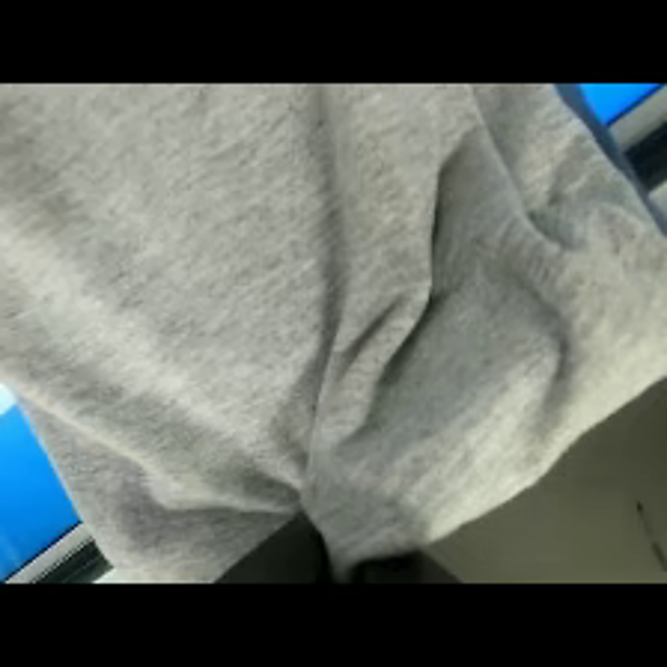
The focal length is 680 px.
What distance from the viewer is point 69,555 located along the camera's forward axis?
0.506 m

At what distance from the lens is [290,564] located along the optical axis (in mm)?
122

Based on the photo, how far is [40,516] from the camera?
0.490 meters

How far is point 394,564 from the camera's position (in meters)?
0.123
